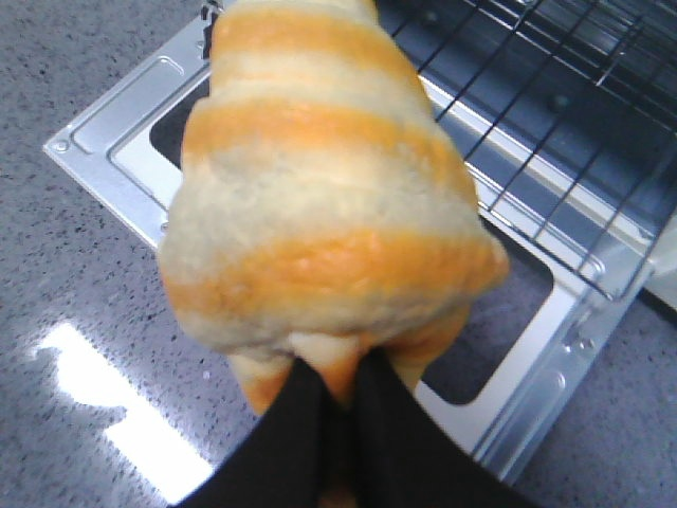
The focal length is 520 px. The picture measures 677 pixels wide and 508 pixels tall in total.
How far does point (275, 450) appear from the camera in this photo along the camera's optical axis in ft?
0.242

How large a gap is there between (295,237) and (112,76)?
1.007 ft

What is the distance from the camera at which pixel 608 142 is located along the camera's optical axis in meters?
0.305

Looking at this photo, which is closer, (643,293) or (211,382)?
(211,382)

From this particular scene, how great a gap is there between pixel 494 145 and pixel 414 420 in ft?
0.809

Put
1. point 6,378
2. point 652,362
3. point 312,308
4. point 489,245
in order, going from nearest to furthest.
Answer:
1. point 312,308
2. point 489,245
3. point 6,378
4. point 652,362

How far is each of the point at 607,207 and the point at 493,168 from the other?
0.206 feet

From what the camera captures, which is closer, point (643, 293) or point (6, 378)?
point (6, 378)

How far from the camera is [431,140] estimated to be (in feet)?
0.351

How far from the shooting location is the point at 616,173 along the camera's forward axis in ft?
0.969

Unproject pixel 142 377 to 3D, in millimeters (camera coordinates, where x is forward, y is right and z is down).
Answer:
(272, -105, 70)

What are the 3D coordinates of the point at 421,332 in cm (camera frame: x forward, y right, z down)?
(10.9, 1.7, 1.9)

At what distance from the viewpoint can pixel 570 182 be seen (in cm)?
29.2

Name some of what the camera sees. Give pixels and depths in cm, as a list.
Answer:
- door (549,348): 25.9 cm
- bread (316,211): 9.1 cm

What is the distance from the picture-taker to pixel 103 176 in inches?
10.95

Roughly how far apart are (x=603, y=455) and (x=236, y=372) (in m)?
0.245

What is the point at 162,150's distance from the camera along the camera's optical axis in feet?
0.940

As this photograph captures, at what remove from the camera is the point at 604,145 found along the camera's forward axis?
0.997 feet
